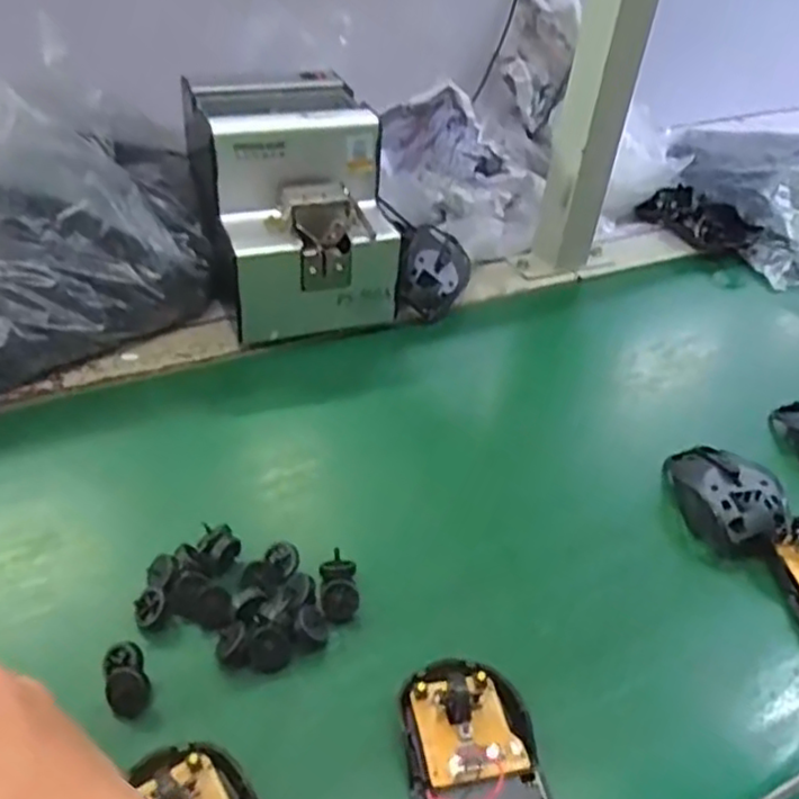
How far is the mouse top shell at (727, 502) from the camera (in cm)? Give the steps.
Edges: (696, 446), (751, 554)
True size ≈ 7.5 cm
Size in pixels = √((751 - 696)² + (554 - 446)²) = 121 px
Focal length ≈ 750 px
Depth = focal length × true size / size in pixels = 750 × 7.5 / 121 = 46.5 cm
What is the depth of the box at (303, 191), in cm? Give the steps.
Edges: (268, 77), (316, 334)
True size ≈ 20.4 cm
Size in pixels = √((316 - 268)² + (334 - 77)²) = 261 px
Depth = focal length × true size / size in pixels = 750 × 20.4 / 261 = 58.6 cm
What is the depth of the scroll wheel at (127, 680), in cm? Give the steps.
Edges: (115, 644), (135, 718)
True size ≈ 3.6 cm
Size in pixels = √((135 - 115)² + (718 - 644)²) = 77 px
Depth = focal length × true size / size in pixels = 750 × 3.6 / 77 = 35.1 cm
